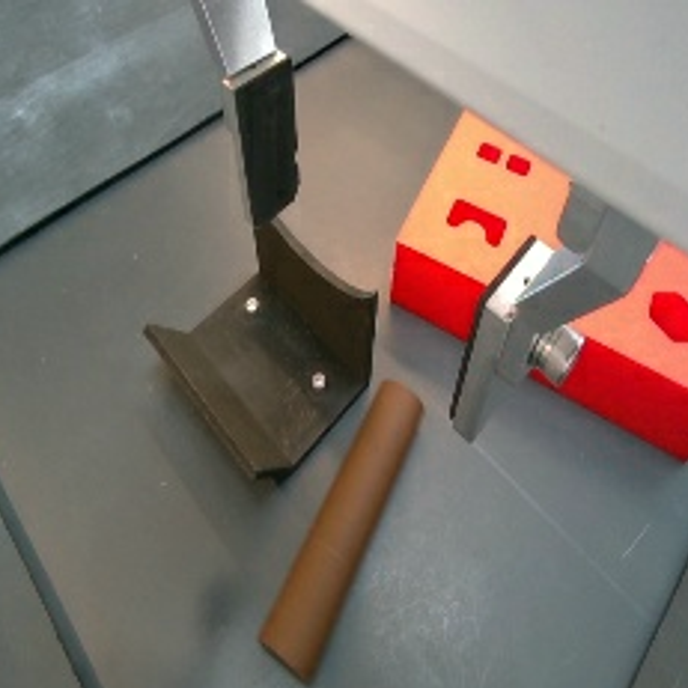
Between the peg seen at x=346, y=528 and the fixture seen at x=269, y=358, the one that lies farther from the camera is the fixture.
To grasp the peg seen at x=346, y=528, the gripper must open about 3.3 centimetres.
